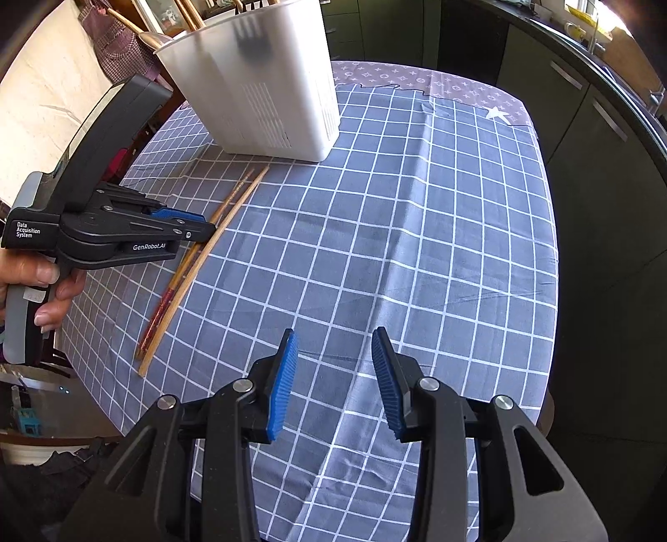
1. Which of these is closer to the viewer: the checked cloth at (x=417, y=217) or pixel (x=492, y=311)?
Pixel (x=492, y=311), I think.
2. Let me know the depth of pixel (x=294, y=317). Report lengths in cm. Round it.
Pixel (x=294, y=317) sits about 18 cm away.
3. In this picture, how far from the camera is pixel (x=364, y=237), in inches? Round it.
8 in, roughly.
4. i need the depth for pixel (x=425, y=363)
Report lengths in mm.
That's 158 mm.
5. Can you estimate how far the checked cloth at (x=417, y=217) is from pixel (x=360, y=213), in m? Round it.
Somewhere around 0.05 m.
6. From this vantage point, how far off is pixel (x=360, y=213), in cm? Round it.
Depth: 20 cm.
